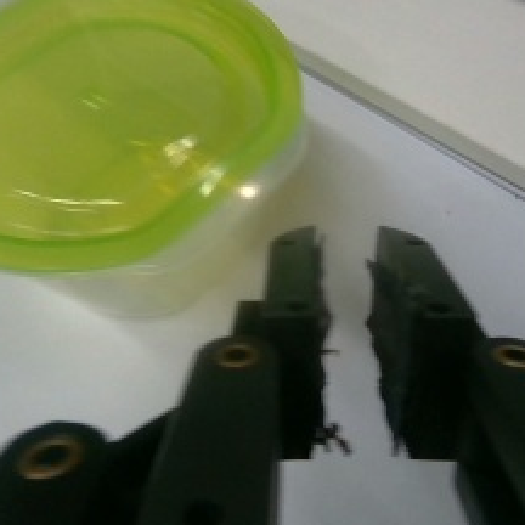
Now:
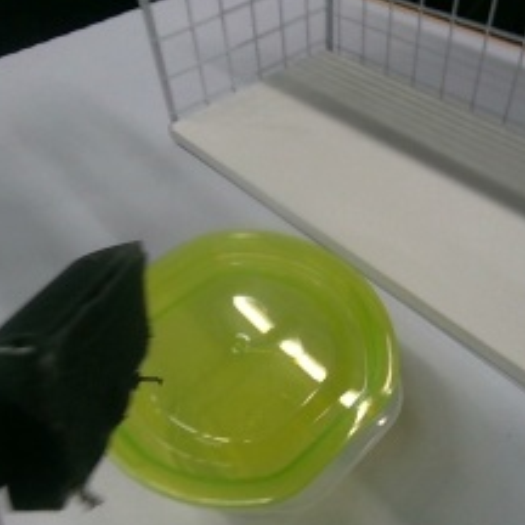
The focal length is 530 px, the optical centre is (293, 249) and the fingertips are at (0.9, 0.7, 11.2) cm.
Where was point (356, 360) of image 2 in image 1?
[248, 105]
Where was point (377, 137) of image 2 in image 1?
out of view
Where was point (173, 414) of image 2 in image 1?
[10, 181]
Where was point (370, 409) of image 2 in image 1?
[262, 153]
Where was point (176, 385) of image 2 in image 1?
[13, 152]
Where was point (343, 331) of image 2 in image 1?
[235, 78]
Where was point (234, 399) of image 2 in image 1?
[85, 160]
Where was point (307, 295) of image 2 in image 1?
[186, 42]
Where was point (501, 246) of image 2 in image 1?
[442, 10]
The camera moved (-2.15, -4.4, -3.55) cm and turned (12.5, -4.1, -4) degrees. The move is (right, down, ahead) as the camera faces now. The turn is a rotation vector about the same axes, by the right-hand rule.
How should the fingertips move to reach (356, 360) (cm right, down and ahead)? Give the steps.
Match in image 1: (248, 105)
Lens distortion: small
With the camera's turn undone = (248, 105) rotated by (-12.5, 4.1, 4) degrees = (293, 223)
Shift in y = 223 - 360 = -137 px
Pixels from centre = 223 - 249 = -26 px
Depth = (focal length × move down - pixels from centre × move ahead) / shift = (530 × (-4.4) - (-26) × (-3.55)) / (-137) = (-2332 - 92.3) / (-137) = -2424.3 / (-137) = 17.7 cm
Right of the camera = (x - centre x) × depth / focal length = (356 - 293) × 17.7 / 530 = 2.1 cm
Down from the camera = (y - centre y) × depth / focal length = (360 - 249) × 17.7 / 530 = 3.7 cm
Offset = (right, down, depth) - fingertips = (2.1, 3.7, 17.7) - (0.9, 0.7, 11.2) = (1.2, 3.0, 6.5) cm
Between the fingers? no
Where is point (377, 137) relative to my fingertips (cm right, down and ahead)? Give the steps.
Match in image 1: out of view, so can't triangulate
Depth by eye ≈ 34.1 cm
Right of the camera = (x - centre x) × depth / focal length = (377 - 293) × 34.1 / 530 = 5.4 cm
Down from the camera = (y - centre y) × depth / focal length = (137 - 249) × 34.1 / 530 = -7.2 cm
Offset = (right, down, depth) - fingertips = (5.4, -7.2, 34.1) - (0.9, 0.7, 11.2) = (4.5, -7.9, 22.9) cm
Between the fingers? no
